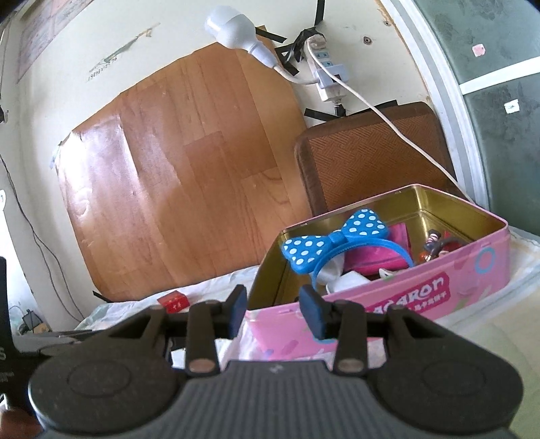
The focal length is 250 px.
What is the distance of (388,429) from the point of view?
0.111 feet

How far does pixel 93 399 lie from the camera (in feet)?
0.114

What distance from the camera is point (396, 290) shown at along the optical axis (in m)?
0.204

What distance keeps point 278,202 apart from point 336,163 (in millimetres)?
156

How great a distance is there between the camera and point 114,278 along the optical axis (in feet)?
2.109

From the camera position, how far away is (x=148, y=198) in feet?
1.836

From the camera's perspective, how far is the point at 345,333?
0.241 feet

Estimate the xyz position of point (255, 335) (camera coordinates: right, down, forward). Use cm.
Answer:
(-2.2, 10.8, 25.0)

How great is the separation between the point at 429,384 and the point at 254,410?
4.1 centimetres

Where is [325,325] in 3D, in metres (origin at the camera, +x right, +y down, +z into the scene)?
(0.019, 0.036, 0.093)

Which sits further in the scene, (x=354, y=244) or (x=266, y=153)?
(x=266, y=153)

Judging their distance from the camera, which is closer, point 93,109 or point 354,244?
point 354,244

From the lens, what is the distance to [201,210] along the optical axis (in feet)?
1.852

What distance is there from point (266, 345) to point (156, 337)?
20.1 centimetres

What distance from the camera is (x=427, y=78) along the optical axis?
17.25 inches

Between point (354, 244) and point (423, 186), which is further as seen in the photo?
point (423, 186)

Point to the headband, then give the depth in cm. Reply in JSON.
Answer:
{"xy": [331, 241], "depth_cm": 34.5}

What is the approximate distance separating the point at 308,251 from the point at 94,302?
0.789 metres
